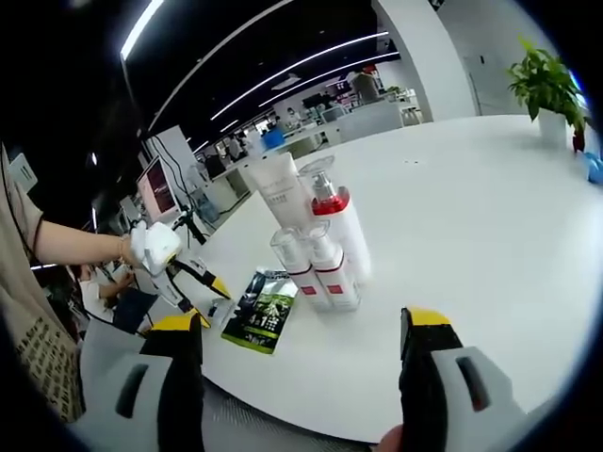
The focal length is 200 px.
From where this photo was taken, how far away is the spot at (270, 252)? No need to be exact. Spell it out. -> forty-two centimetres
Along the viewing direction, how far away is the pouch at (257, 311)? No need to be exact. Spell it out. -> twenty-eight centimetres
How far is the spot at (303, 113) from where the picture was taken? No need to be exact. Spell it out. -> four hundred sixty-two centimetres
